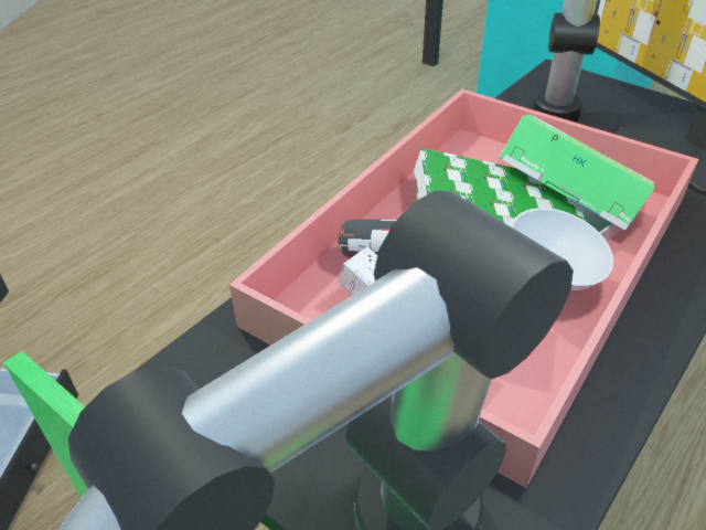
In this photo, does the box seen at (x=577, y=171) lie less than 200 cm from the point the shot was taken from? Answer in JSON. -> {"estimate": true}
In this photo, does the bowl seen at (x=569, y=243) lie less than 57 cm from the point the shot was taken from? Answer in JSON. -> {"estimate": false}
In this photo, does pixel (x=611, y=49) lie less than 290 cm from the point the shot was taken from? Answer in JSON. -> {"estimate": true}
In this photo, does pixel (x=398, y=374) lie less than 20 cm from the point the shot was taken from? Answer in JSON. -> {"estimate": false}
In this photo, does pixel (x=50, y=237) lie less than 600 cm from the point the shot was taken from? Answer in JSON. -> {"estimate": true}
